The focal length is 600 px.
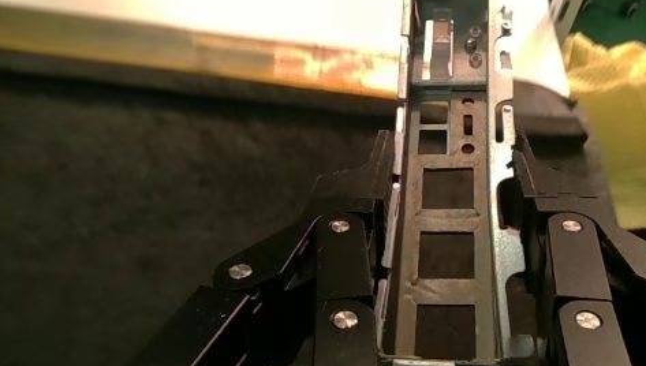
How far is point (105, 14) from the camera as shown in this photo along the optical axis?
51.1 centimetres

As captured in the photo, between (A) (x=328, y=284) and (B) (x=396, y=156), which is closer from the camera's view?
(A) (x=328, y=284)

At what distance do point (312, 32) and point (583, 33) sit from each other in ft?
5.744

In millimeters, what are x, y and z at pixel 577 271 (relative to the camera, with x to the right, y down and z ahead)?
(41, 14, 91)

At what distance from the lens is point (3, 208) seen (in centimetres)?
36.4

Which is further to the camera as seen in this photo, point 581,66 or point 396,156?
point 581,66

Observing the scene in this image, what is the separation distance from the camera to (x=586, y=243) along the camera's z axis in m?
0.097

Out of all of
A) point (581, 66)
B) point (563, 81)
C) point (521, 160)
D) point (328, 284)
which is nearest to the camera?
point (328, 284)

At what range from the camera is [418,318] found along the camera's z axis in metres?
0.127

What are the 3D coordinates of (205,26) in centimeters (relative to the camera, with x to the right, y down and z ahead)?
(-9.5, -13.0, 50.7)

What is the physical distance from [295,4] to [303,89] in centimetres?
14.4

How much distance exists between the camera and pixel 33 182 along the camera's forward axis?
374 mm

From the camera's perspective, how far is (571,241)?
3.87 inches

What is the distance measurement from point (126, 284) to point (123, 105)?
130 millimetres

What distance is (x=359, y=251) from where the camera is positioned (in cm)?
10.1

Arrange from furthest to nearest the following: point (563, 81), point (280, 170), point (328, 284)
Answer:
1. point (563, 81)
2. point (280, 170)
3. point (328, 284)

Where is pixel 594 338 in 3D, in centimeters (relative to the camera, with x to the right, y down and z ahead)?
(3.8, 2.2, 7.9)

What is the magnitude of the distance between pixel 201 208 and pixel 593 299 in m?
0.305

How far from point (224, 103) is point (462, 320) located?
32.1 cm

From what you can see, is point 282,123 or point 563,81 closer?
point 282,123

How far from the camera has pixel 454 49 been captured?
0.166 m

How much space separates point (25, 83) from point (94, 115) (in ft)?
0.175

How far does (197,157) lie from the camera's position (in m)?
0.391
